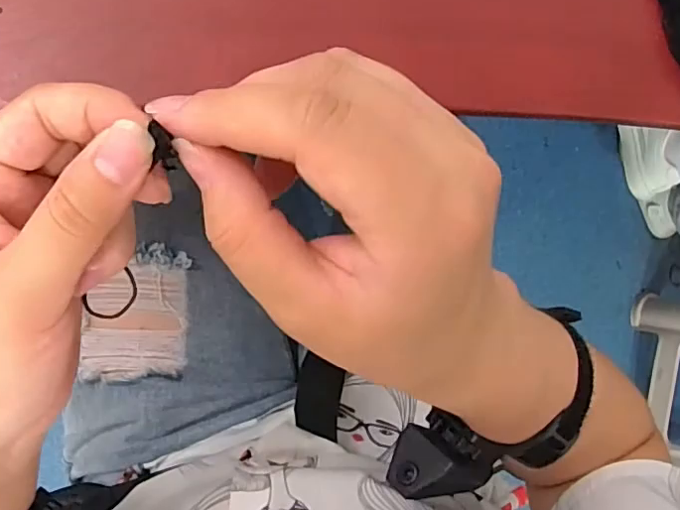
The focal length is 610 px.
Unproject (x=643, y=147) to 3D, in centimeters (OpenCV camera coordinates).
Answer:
(58.2, -18.5, 103.1)

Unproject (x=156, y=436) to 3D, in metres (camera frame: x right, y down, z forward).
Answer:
(-0.126, 0.132, 0.409)

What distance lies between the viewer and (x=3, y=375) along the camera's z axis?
0.143 metres

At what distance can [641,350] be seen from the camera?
1.257m

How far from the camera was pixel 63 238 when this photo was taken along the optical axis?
0.457ft

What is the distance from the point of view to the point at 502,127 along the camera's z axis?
1210mm

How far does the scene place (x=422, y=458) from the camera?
0.893ft

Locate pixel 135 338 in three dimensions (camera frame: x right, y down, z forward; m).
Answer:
(-0.147, 0.062, 0.424)

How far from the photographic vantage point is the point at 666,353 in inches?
44.15

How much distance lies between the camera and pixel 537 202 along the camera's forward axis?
122.0cm

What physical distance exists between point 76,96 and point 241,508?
237mm

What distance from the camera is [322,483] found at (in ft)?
1.044

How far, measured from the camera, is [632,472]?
276 millimetres

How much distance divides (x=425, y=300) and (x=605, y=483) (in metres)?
0.207
